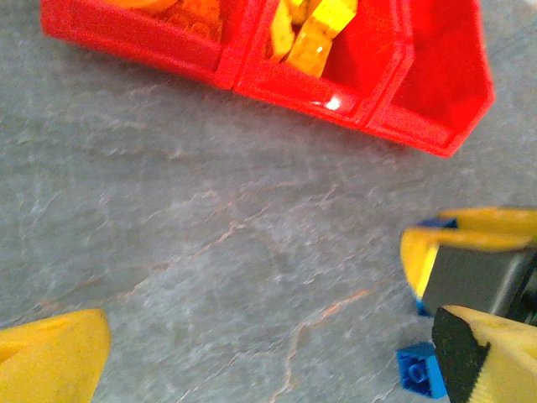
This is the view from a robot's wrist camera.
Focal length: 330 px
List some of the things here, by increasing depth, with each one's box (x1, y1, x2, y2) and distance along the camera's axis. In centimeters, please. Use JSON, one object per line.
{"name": "red plastic bin", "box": [41, 0, 260, 89], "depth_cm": 19.5}
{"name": "blue toy brick", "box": [417, 217, 458, 229], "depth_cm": 20.5}
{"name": "orange toy brick", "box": [159, 3, 222, 42], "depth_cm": 24.4}
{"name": "yellow toy brick", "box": [270, 0, 295, 61], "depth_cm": 26.5}
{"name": "blue toy brick", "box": [397, 343, 446, 399], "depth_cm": 27.1}
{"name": "red plastic bin", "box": [235, 0, 413, 128], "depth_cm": 28.2}
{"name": "yellow toy brick", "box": [286, 22, 332, 78], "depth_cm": 28.6}
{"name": "red plastic bin", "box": [366, 0, 494, 157], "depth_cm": 34.7}

